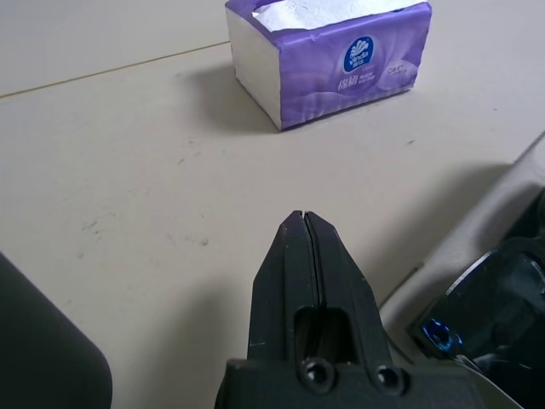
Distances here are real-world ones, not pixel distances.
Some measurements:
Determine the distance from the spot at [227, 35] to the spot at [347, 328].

It comes to 14.0 inches.

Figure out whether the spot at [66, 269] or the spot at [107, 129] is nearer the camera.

The nearer one is the spot at [66, 269].

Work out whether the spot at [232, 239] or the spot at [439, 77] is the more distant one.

The spot at [439, 77], it's more distant.

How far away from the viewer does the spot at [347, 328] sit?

It's about 3.0 inches away.

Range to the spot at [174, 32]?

14.3 inches, roughly.

